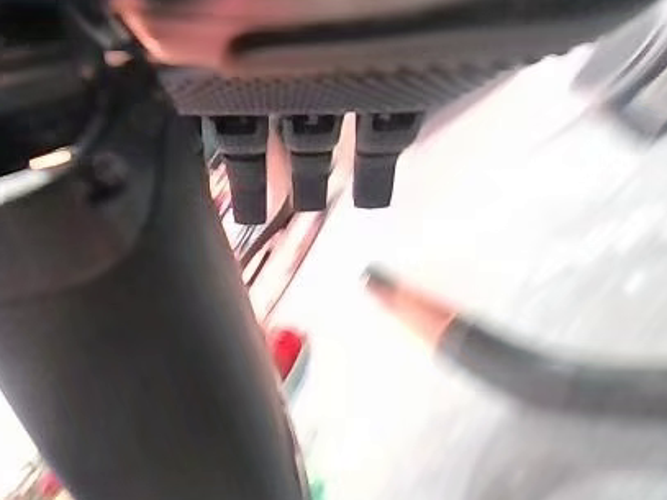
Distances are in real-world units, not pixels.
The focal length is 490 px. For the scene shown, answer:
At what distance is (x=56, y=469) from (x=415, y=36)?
70mm

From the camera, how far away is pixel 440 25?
0.054 meters

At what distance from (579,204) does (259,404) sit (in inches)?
12.16

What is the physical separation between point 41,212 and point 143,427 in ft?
0.107

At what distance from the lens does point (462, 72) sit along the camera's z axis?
0.065m

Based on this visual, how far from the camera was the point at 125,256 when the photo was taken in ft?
0.172

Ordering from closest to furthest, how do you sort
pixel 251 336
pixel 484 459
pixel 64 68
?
1. pixel 64 68
2. pixel 251 336
3. pixel 484 459

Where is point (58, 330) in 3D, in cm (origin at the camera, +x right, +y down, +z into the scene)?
(-3.2, 0.9, 5.3)

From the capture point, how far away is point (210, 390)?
66mm

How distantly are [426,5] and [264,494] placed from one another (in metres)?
0.073

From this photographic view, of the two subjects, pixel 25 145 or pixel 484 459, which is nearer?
pixel 25 145

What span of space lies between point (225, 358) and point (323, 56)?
4.1 cm

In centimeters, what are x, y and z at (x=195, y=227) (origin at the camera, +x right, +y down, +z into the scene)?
(-1.7, -0.3, 5.9)

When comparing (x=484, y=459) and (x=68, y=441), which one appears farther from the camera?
(x=484, y=459)

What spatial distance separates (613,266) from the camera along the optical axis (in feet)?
0.917

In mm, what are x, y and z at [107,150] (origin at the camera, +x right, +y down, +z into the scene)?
(-24, -10, 49)

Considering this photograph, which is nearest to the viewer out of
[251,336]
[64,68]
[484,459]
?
[64,68]

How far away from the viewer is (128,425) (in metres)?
0.063

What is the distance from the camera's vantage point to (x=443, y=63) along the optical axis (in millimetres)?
62

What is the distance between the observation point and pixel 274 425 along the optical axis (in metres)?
0.079

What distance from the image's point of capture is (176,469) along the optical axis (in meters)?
0.069

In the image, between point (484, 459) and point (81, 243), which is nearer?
point (81, 243)

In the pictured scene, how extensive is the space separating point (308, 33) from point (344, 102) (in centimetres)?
2.3
